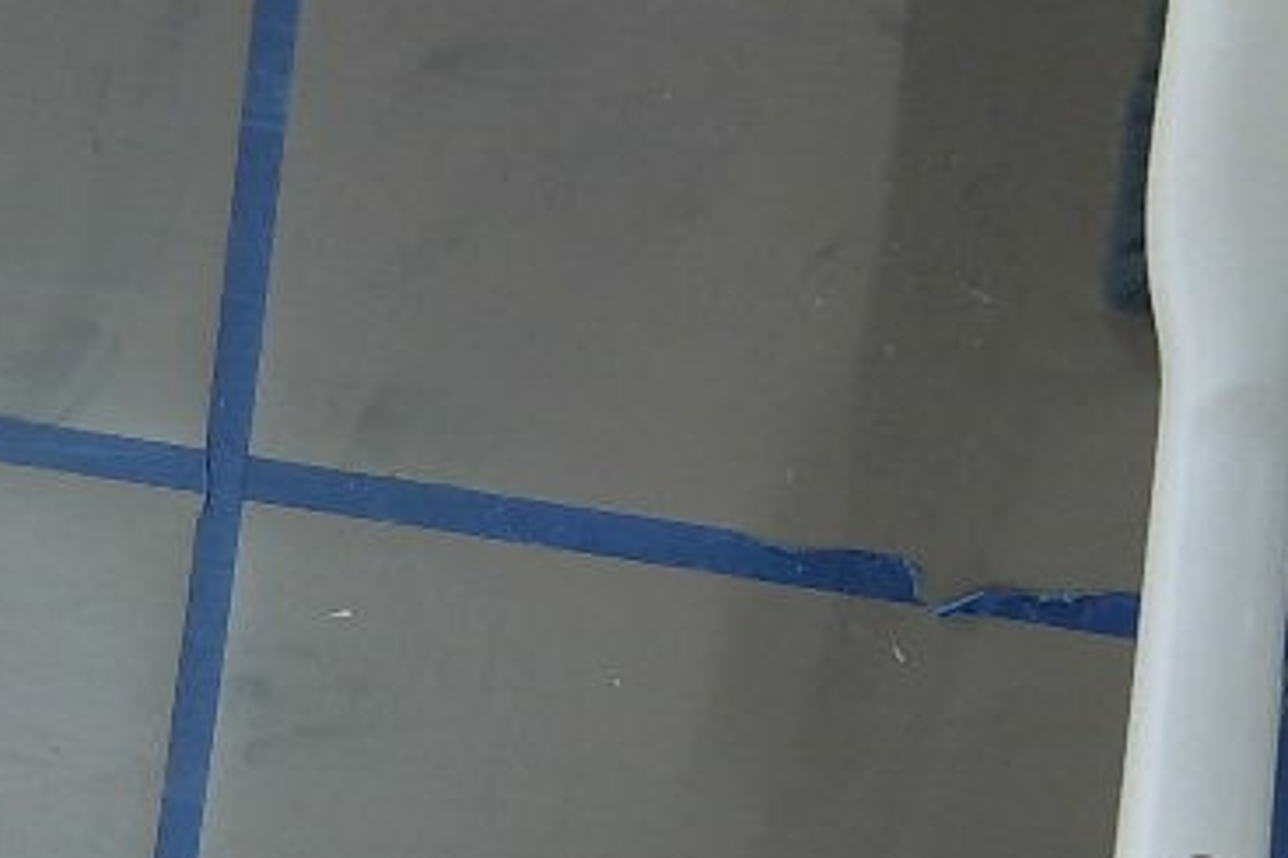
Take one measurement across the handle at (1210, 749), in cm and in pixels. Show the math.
Actual size: about 2.4 cm
Edges: (1127, 743), (1274, 754)
Size in pixels = sqrt((1274 - 1127)^2 + (754 - 743)^2) = 147 px
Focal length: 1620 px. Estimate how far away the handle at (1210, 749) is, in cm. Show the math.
Distance = focal length * actual size / size in pixels = 1620 * 2.4 / 147 = 26.4 cm
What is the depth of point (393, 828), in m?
0.37
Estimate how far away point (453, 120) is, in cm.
34.8
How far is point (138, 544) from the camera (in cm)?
36.5
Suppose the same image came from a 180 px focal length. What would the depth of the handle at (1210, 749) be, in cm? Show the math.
Distance = focal length * actual size / size in pixels = 180 * 2.4 / 147 = 2.9 cm
